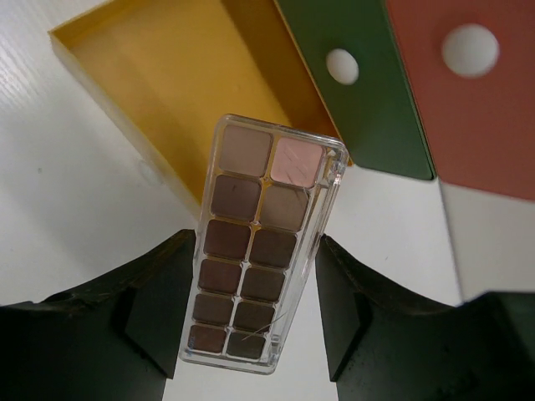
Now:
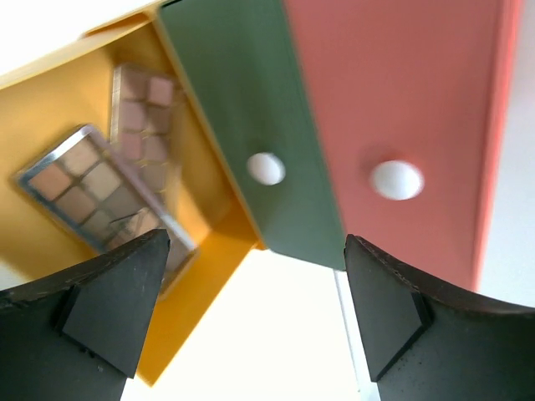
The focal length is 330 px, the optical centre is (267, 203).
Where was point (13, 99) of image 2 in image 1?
[141, 25]
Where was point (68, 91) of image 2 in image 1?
[180, 16]
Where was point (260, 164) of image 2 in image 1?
[335, 61]
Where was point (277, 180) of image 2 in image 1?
[353, 77]
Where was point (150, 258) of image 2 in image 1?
on the gripper
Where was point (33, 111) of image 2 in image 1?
[154, 34]
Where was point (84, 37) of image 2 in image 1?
out of view
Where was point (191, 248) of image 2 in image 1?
hidden
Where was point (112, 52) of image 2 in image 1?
out of view
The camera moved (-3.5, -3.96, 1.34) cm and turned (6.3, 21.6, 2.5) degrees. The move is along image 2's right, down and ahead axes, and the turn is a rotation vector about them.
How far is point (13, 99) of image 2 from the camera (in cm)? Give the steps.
In image 1: (141, 25)
Lens distortion: small
Corrected for the turn = (141, 25) rotated by (-6.3, -21.6, -2.5) degrees = (-30, 40)
Disparity in y = 40 - 99 = -59 px
Pixels from centre = 40 - 203 = -163 px
Depth = (focal length * move down - pixels from centre * move ahead) / disparity = (330 * (-3.96) - (-163) * 1.34) / (-59) = (-1306.8 - (-218.42)) / (-59) = -1088.38 / (-59) = 18.4 cm
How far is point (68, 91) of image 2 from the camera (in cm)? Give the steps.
In image 1: (180, 16)
Lens distortion: small
Corrected for the turn = (180, 16) rotated by (-6.3, -21.6, -2.5) degrees = (26, 38)
Disparity in y = 38 - 91 = -53 px
Pixels from centre = 38 - 203 = -165 px
Depth = (focal length * move down - pixels from centre * move ahead) / disparity = (330 * (-3.96) - (-165) * 1.34) / (-53) = (-1306.8 - (-221.1)) / (-53) = -1085.7 / (-53) = 20.5 cm
